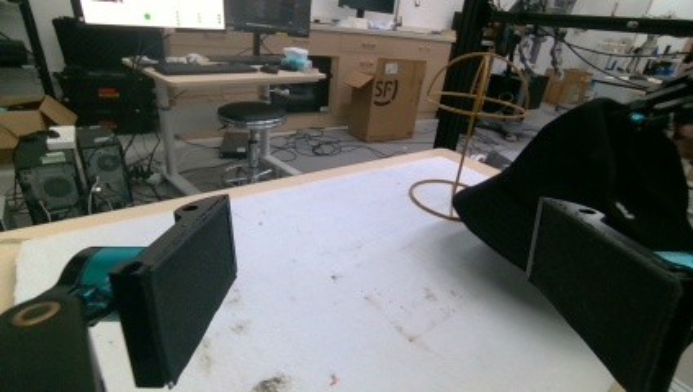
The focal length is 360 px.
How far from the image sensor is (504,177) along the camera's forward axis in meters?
0.451

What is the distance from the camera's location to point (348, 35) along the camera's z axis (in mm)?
2974

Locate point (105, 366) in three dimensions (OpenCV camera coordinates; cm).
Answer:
(-21.0, 14.8, 30.5)

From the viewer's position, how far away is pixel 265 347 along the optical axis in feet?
1.109

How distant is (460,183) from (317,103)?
2.602 meters

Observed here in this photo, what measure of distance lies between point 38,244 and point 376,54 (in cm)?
308.8

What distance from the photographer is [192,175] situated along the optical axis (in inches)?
82.01

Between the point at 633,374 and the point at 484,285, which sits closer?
the point at 633,374

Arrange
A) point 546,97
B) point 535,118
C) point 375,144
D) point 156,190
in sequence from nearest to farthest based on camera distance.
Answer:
1. point 156,190
2. point 375,144
3. point 535,118
4. point 546,97

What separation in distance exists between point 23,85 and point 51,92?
186 millimetres

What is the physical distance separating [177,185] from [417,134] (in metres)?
2.277

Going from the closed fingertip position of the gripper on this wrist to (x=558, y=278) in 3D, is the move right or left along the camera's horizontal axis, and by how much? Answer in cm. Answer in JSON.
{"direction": "right", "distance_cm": 4.3}

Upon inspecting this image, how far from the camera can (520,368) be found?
1.123 ft

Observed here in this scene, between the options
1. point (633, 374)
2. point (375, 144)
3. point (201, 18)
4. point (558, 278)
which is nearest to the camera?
point (633, 374)

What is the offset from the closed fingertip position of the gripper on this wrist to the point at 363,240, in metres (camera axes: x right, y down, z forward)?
(0.014, 0.057, 0.400)

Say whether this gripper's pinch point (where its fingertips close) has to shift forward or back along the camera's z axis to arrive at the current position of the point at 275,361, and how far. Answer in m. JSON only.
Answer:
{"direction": "forward", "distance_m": 0.212}

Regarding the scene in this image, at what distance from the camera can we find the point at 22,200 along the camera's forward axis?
1.389 metres

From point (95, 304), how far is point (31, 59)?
126.61 inches

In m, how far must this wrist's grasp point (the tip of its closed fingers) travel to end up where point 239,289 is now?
0.332

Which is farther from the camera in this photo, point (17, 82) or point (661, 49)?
point (661, 49)

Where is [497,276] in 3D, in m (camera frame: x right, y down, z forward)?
(0.198, 0.106, 0.465)

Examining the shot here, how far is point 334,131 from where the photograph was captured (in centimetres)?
320.6

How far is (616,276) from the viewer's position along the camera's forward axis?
7.1 cm

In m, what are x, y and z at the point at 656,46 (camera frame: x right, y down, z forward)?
(3.801, -1.841, 4.334)

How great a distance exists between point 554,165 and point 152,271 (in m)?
0.442

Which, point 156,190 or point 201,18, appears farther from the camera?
point 156,190

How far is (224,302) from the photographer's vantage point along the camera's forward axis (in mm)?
382
